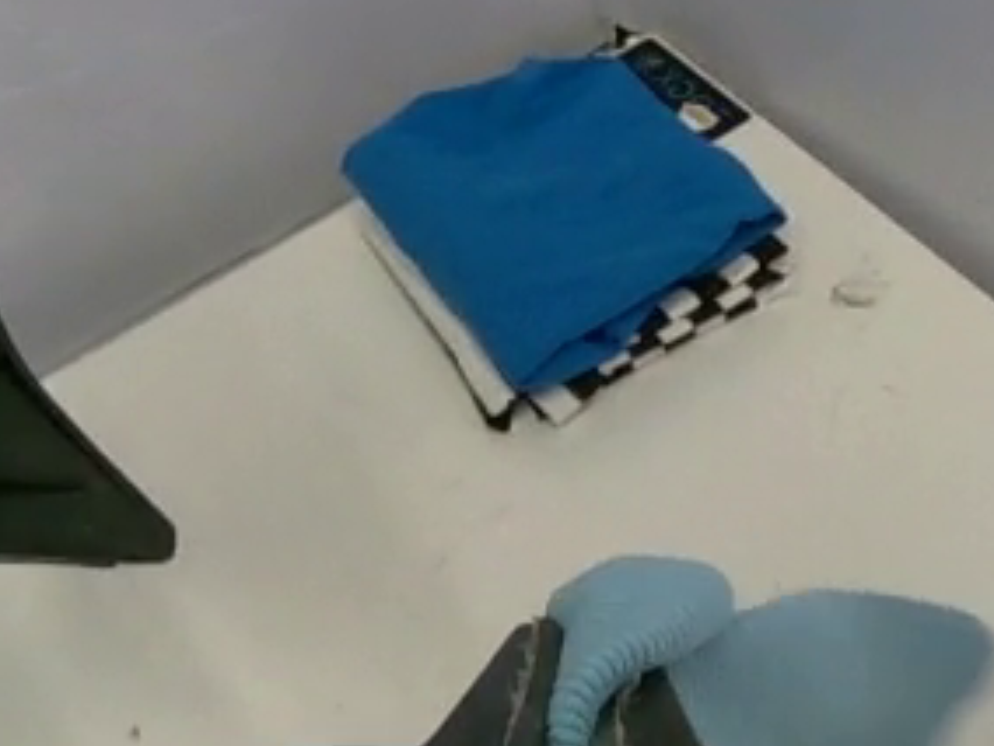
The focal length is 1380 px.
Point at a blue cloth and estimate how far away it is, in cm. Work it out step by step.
Position in the image: (551, 201)
Edges: (435, 287), (665, 109)
Size in the image = √((665 - 435)² + (287 - 109)²) = 291 px
Actual size ≈ 16.5 cm
Distance = focal length · actual size / size in the image = 1380 · 16.5 / 291 = 78.2 cm
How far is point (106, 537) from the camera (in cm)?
44.7
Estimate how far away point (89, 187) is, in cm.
81.6
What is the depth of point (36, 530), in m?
0.43
